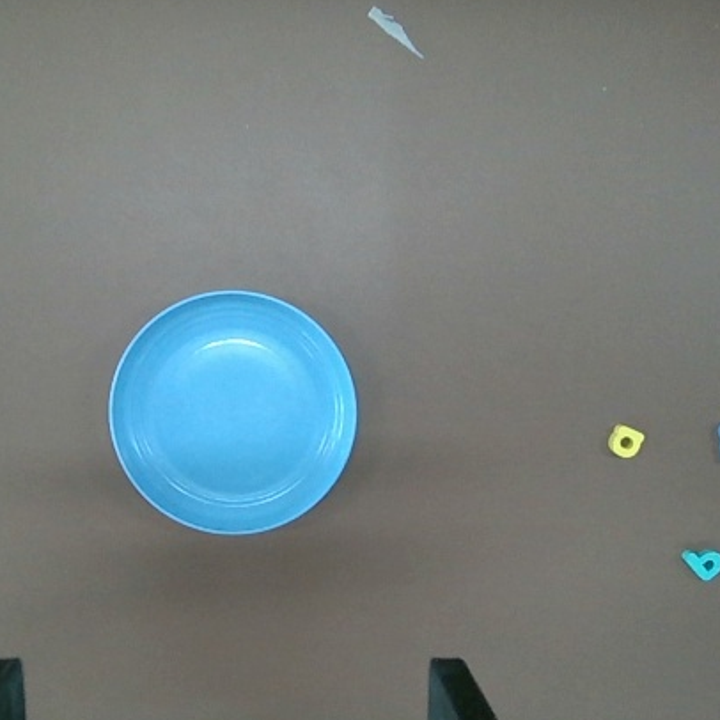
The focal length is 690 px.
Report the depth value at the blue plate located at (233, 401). The depth is 56.9 centimetres.
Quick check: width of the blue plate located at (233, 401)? 19.7 centimetres, roughly.
